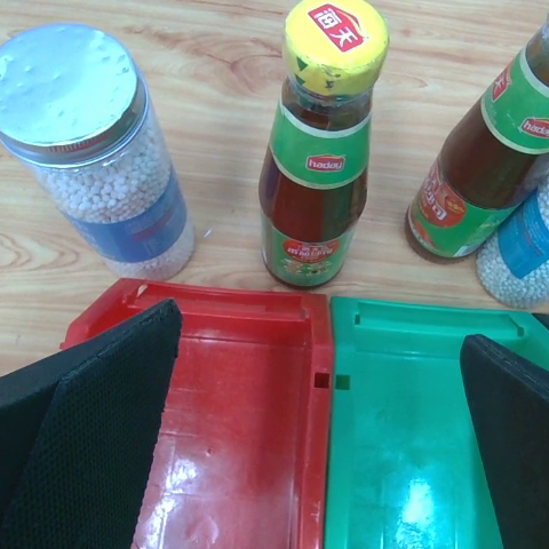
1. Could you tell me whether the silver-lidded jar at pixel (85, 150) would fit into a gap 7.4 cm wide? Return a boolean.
true
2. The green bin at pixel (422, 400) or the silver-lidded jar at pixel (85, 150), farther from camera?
the green bin
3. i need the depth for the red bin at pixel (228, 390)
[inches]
around 11.6 in
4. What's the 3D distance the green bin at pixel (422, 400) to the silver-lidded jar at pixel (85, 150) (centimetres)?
around 22.7 cm
